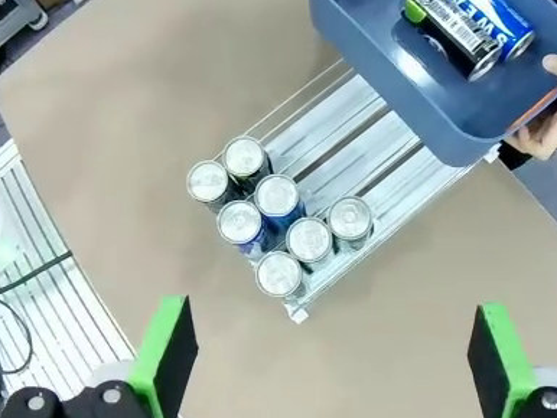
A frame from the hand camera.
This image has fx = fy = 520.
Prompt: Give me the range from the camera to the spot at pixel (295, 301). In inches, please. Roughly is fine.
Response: 27in

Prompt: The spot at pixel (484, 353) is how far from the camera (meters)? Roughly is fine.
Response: 0.12m

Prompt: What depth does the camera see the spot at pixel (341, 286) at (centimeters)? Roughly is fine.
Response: 71cm

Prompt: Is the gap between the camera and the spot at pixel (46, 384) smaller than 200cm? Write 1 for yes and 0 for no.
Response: 1

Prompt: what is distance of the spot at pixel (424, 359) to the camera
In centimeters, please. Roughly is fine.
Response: 67cm

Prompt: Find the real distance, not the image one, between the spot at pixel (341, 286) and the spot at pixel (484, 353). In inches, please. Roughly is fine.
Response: 23in

